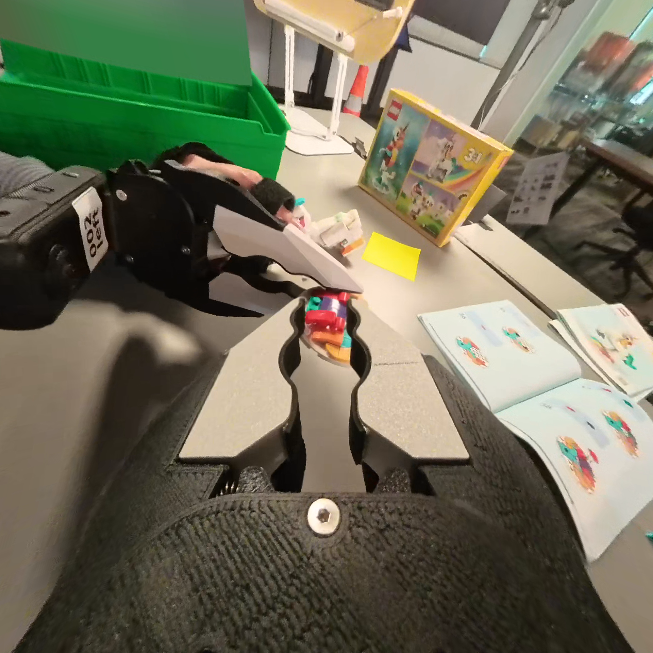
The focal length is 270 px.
straight-line distance the grey table located at 106,388 to the yellow lego box located at 431,169 (meters): 0.460
distance from camera to the grey table located at 106,388 (meters): 0.192
pixel 332,353 range from camera (meters): 0.148
sensor-to-yellow lego box located at 431,169 distance (meters): 0.399
deeper object, pixel 576,149 vs the white bag located at 335,226: pixel 576,149
measured distance the open instruction booklet located at 495,356 to the green crate located at 141,116 (meters): 0.431
